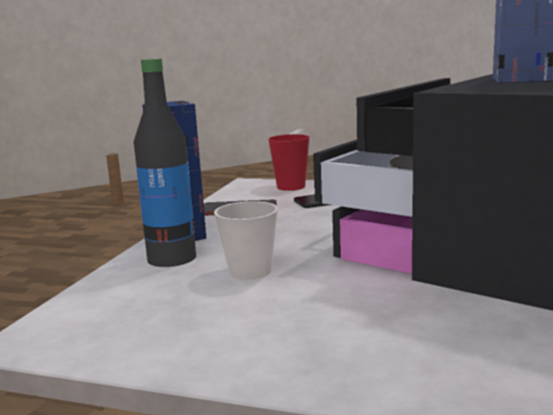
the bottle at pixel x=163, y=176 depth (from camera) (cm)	87
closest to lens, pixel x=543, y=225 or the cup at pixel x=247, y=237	pixel x=543, y=225
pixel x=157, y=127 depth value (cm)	86
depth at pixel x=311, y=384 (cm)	59
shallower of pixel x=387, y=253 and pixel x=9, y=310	pixel x=387, y=253
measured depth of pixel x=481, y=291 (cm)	76
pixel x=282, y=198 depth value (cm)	125
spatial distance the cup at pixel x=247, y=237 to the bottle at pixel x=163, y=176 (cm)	16
